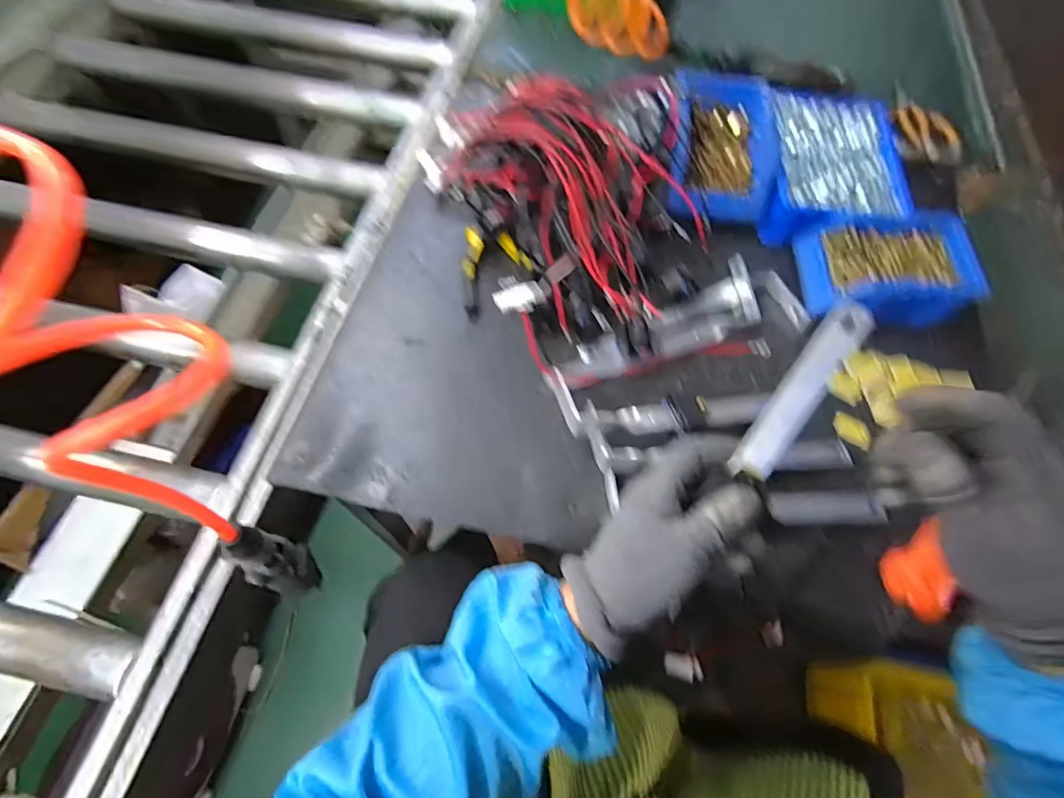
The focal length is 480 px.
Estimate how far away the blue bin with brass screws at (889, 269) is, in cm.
52.8
